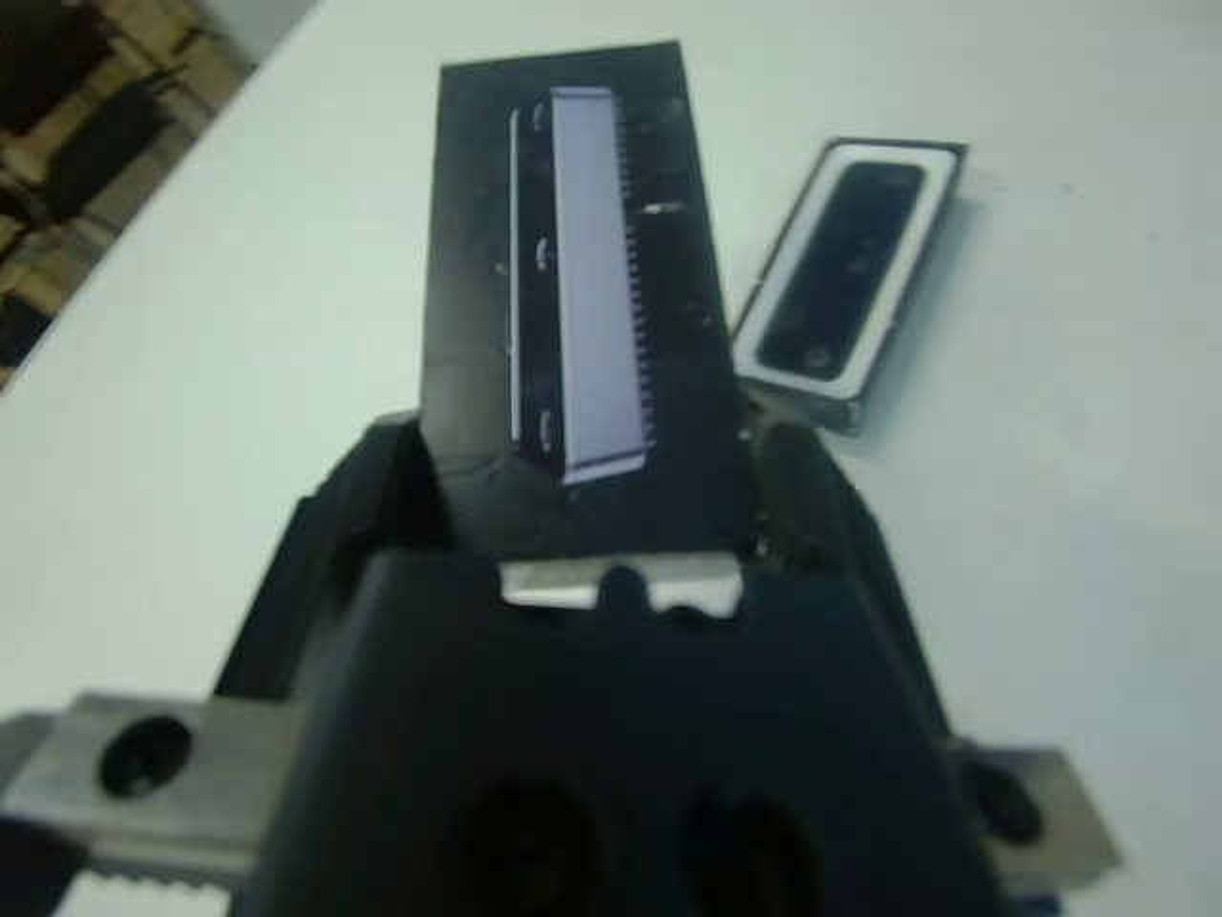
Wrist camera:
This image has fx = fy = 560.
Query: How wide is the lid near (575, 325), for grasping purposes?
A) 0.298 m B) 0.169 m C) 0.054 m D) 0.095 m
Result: C)
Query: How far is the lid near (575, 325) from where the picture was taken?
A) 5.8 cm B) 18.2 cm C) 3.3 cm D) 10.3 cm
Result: D)
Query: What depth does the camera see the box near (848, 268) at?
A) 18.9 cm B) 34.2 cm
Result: A)
